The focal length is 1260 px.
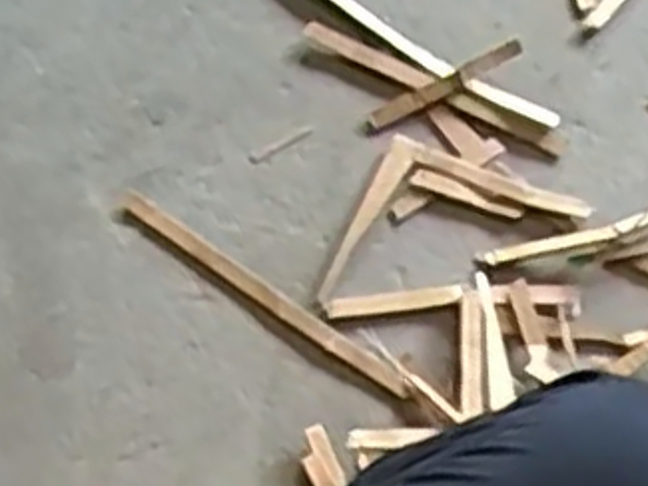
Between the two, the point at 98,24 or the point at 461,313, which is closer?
the point at 461,313

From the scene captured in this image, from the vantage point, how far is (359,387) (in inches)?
34.42

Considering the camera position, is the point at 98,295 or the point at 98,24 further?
the point at 98,24

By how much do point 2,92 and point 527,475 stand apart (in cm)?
62.6

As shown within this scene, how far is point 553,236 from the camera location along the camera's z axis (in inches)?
34.93

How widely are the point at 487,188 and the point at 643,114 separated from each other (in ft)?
0.432

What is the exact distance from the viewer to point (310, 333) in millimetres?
883

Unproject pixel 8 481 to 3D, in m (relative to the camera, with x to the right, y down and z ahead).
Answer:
(-0.209, 0.159, 0.857)

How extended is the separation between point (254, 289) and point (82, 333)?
122mm

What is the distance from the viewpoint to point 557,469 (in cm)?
46.9

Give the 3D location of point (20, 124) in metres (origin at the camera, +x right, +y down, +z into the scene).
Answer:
(-0.226, -0.089, 0.963)

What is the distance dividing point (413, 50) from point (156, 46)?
201 mm

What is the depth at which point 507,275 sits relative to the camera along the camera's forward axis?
0.882 meters

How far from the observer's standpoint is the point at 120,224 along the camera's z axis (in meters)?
0.921

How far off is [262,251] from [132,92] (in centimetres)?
15.6

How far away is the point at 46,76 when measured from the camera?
0.981m

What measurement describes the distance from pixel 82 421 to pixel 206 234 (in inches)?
6.23

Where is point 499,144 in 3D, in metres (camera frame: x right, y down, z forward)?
(0.129, -0.073, 0.922)

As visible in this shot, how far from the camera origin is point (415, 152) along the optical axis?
92.1 centimetres

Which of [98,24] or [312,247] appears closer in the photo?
[312,247]

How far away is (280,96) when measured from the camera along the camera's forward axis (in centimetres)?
94.5
